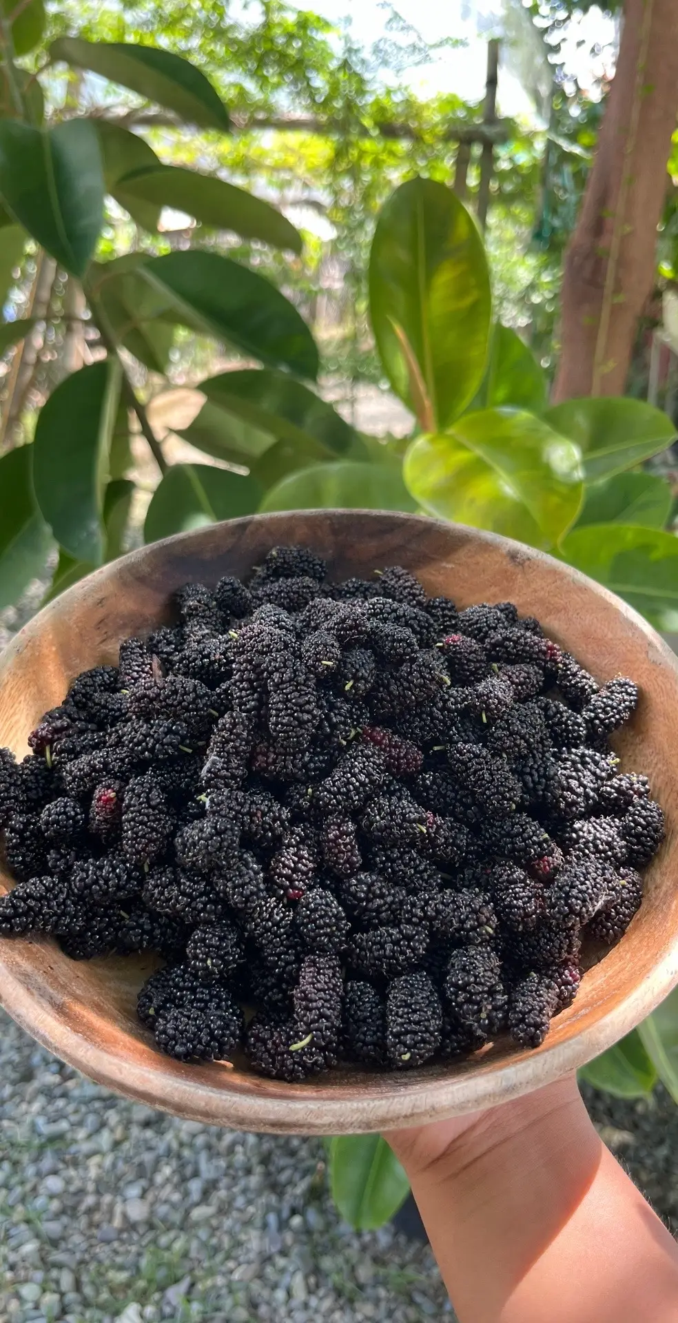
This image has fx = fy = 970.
Query: Tell me if the green leaf at 430,300 is wider than 20 cm.
Result: no
Query: Check the length of the green leaf at 430,300. Give it in centimetres. Just the number.
Result: 16.2
Query: How far is the plant stem at 125,379 from me, looking through this camera? Give it in centimetres. Just the number.
Result: 70.6
